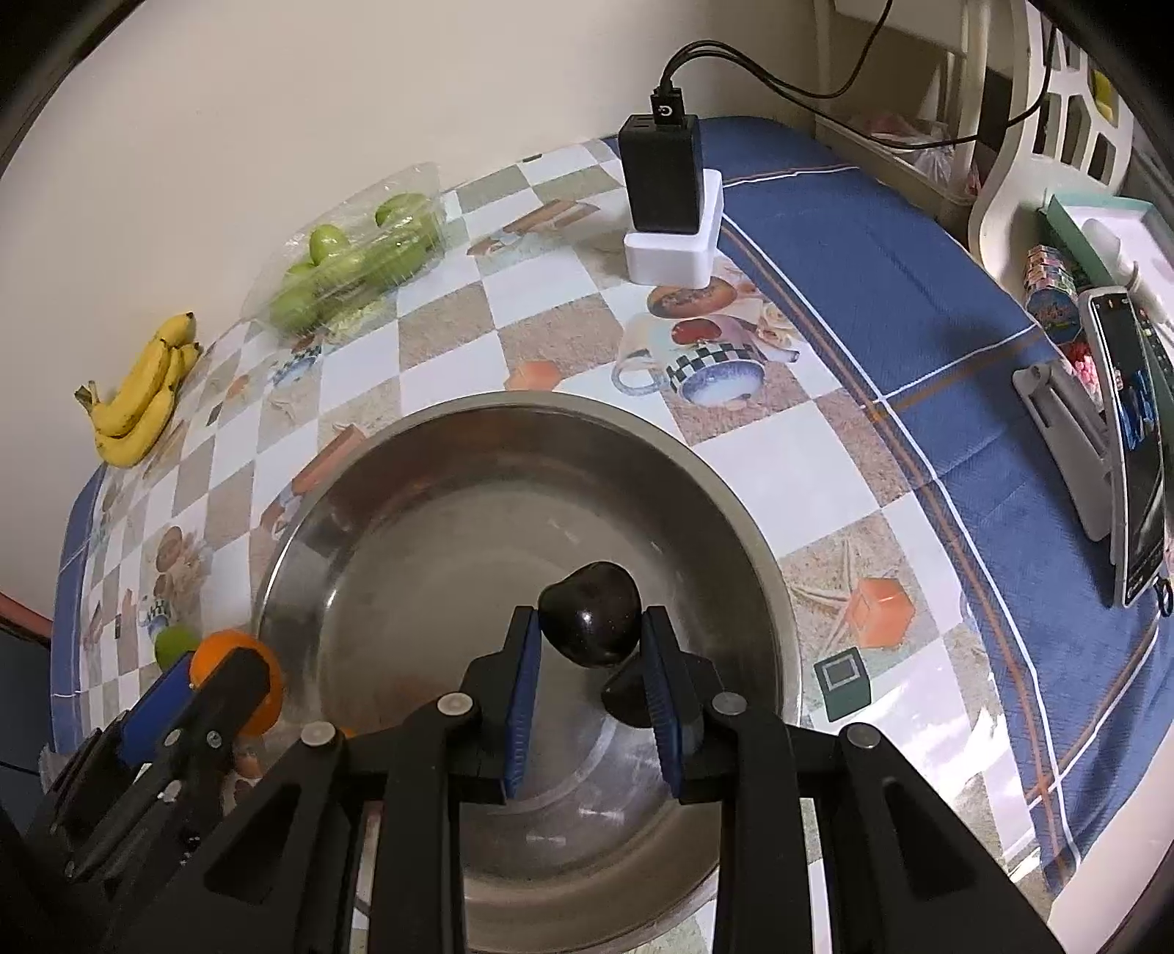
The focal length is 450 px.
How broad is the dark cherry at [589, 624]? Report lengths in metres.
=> approx. 0.027 m
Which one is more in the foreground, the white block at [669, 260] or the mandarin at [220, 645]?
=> the mandarin
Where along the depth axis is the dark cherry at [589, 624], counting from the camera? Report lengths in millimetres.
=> approx. 111 mm
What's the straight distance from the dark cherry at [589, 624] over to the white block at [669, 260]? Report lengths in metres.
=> approx. 0.207 m
